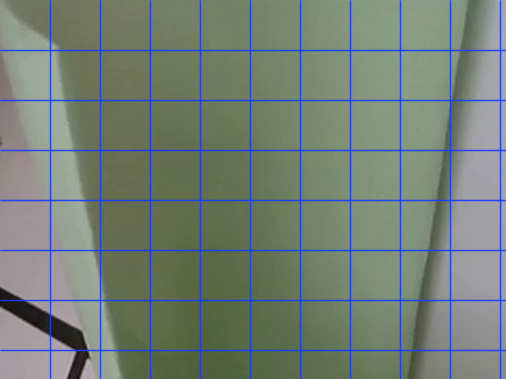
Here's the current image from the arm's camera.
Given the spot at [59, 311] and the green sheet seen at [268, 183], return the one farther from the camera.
The spot at [59, 311]
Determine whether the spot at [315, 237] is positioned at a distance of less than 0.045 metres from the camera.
No
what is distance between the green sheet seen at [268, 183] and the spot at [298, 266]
0.013 metres
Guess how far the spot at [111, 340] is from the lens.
0.104 metres
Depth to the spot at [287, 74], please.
0.110 metres
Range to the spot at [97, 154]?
0.112 metres
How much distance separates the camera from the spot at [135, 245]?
0.109 metres
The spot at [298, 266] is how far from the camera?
0.101 metres
